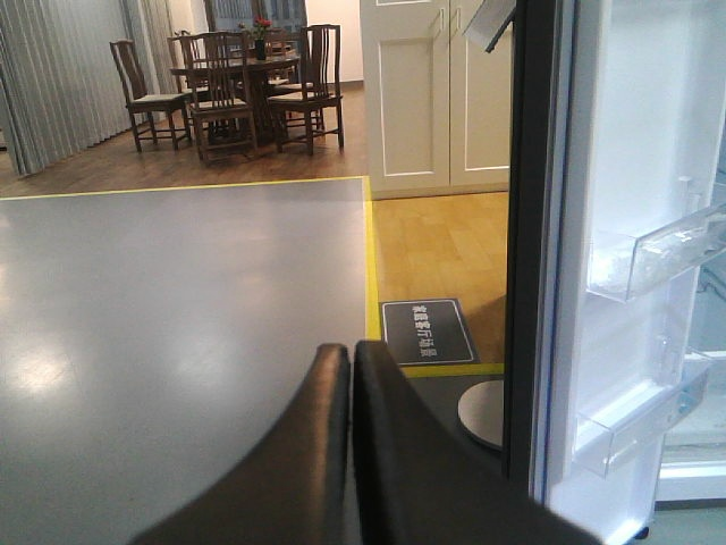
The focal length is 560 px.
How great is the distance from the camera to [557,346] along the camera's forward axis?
0.748 m

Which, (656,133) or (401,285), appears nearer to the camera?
(656,133)

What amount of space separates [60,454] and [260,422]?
542mm

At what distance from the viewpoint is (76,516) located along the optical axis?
1.343m

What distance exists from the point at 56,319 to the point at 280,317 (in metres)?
0.938

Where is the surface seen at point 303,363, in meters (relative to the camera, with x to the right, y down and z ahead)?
(-0.150, 0.380, 1.861)

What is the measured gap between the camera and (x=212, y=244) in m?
2.984

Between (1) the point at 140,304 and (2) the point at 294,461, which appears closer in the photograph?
(2) the point at 294,461

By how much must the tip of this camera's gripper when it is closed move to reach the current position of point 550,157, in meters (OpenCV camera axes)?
(0.238, -0.139, 0.544)

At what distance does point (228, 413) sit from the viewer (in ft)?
5.417

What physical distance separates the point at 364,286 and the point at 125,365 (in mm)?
961

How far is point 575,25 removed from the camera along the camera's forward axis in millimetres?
609

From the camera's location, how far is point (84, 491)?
141.4 centimetres

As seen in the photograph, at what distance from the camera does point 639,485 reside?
105.8cm

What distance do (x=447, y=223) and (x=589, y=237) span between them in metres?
2.337

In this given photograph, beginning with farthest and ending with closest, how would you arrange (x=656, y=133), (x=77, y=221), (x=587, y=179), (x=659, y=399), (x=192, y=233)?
(x=77, y=221), (x=192, y=233), (x=659, y=399), (x=656, y=133), (x=587, y=179)

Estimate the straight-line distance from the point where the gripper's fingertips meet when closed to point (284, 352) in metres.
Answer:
1.855

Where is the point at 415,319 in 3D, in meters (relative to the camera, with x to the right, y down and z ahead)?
(0.247, 0.260, 2.074)

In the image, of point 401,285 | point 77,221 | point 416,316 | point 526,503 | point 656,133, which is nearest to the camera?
point 526,503

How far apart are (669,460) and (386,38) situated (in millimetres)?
2693

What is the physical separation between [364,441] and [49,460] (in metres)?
1.729

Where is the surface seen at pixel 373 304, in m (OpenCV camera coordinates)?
(0.098, 0.218, 2.198)

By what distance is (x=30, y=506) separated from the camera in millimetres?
1379

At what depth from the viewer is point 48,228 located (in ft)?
11.413

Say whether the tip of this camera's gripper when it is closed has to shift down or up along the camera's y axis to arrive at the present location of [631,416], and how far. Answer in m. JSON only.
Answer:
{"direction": "down", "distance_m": 0.230}

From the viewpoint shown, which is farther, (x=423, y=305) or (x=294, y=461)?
(x=423, y=305)

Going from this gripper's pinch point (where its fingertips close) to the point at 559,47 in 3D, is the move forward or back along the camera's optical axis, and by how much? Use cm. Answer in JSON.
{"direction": "forward", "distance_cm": 49.8}
